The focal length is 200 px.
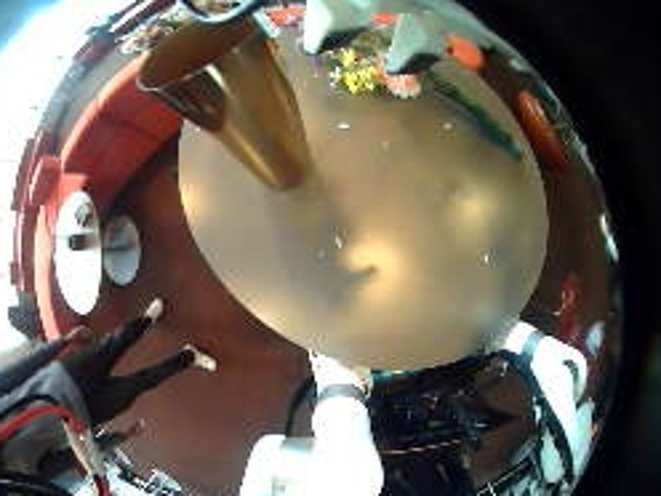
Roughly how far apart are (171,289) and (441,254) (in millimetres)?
1564

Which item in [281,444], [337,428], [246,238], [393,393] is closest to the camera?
[281,444]

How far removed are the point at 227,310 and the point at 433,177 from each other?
1.25 m

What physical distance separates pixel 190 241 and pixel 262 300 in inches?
45.68

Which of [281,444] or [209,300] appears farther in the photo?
[209,300]

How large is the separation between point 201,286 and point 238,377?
0.71m

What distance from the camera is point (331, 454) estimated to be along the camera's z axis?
6.06 inches

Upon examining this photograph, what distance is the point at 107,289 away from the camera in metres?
1.12

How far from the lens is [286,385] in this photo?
1.08 meters

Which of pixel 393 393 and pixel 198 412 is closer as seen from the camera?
pixel 393 393

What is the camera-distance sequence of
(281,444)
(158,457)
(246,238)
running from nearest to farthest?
1. (281,444)
2. (246,238)
3. (158,457)

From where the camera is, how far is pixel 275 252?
13.94 inches

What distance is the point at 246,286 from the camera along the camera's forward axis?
1.147 ft

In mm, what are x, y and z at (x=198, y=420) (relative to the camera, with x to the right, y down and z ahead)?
(-1064, 1456, 1021)

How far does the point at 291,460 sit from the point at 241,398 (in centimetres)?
137.7

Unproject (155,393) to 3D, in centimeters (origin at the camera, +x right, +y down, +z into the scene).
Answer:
(-156.1, 128.8, 102.1)

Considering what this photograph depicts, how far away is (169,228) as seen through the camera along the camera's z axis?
1.17 m

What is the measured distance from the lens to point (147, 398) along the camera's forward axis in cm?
100.9

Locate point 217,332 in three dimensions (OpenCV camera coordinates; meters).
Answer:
(-0.748, 0.547, 1.105)

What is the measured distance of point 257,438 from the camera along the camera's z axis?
103.0 cm

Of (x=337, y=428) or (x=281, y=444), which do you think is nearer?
(x=281, y=444)

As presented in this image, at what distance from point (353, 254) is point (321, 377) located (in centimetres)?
24.6

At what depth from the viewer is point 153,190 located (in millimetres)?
1193
